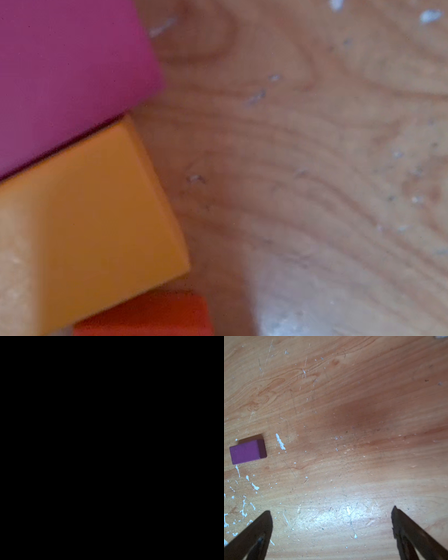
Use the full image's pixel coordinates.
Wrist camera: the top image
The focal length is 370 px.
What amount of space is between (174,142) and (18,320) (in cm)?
4.5

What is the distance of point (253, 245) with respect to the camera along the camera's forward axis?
0.085 m

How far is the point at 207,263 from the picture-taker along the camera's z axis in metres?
0.084

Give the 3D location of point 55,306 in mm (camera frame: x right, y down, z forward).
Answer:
(-32, 25, 63)

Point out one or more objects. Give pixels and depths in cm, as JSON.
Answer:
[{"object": "orange block", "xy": [16, 250], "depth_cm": 6.0}]

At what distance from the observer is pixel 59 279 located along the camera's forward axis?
0.062 m

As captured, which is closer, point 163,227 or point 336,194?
point 163,227

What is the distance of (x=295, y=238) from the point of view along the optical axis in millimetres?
87

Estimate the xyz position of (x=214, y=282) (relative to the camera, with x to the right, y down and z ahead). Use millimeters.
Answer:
(-3, 26, 85)

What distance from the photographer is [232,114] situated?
0.254ft

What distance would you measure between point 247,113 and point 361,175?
0.094ft

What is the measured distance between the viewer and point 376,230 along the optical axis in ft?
0.296

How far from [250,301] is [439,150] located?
5.1cm

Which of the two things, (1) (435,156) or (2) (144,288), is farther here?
(1) (435,156)

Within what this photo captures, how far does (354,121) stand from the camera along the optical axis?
0.273ft

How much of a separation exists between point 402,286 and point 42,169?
0.086 meters

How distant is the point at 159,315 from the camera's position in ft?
0.245
